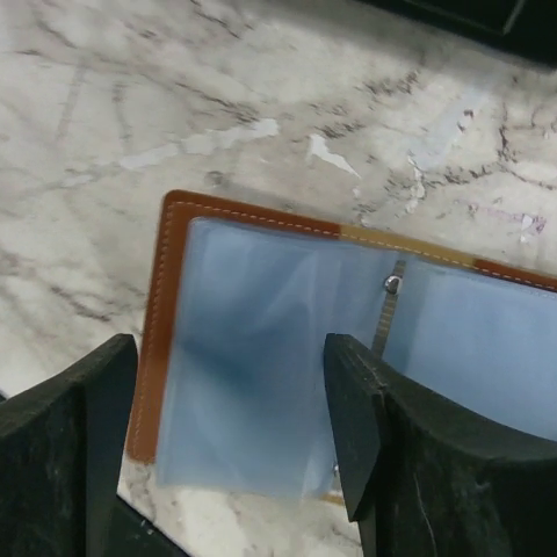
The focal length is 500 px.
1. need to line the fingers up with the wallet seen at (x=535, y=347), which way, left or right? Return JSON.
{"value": "right"}
